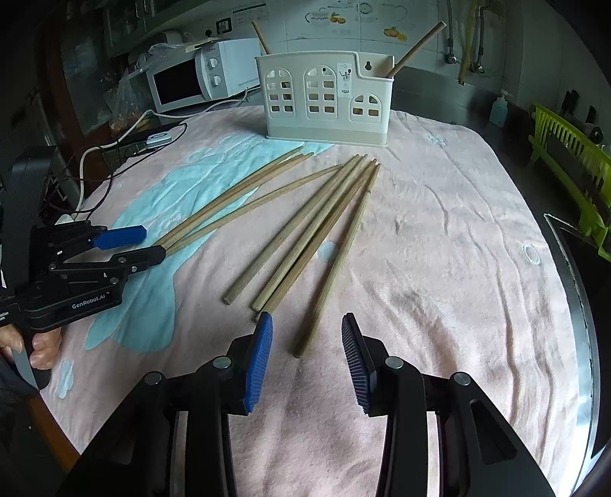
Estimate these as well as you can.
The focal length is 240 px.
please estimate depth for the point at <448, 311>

144 mm.

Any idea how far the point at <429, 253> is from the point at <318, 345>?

118 mm.

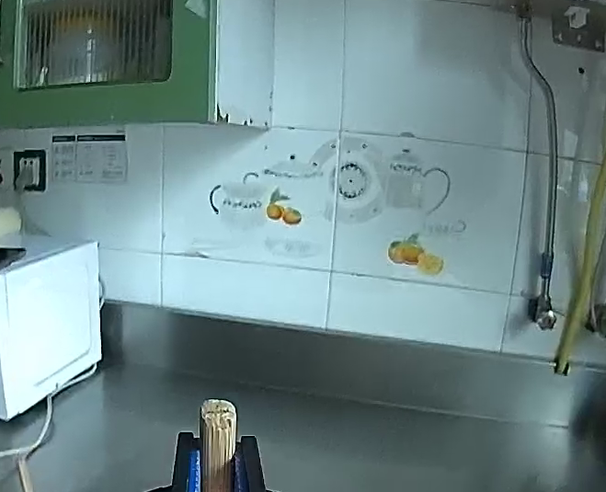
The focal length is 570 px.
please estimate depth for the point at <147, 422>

859 mm.

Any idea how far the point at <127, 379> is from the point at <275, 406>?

292 mm.

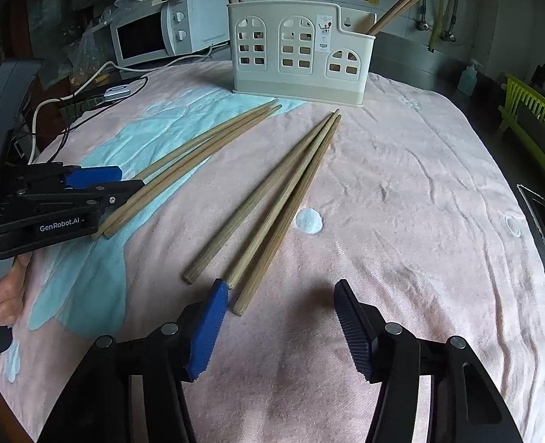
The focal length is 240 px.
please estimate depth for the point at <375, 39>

689 mm.

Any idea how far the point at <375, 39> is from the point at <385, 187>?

953 mm.

